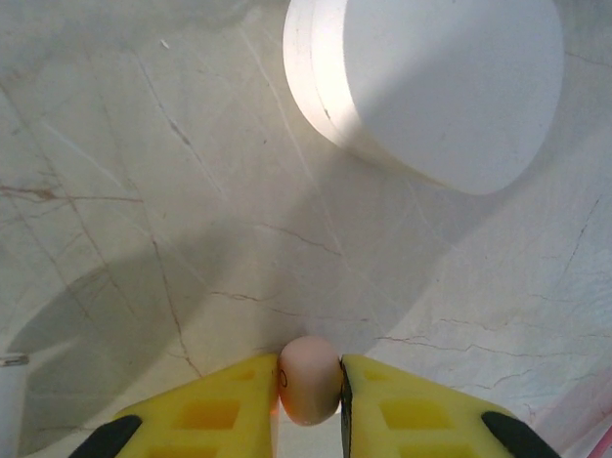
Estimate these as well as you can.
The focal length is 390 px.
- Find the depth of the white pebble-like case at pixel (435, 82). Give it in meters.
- Close to 0.061 m.
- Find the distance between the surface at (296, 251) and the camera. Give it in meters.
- Approximately 0.088 m.
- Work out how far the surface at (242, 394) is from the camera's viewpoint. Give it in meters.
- The depth is 0.070 m.
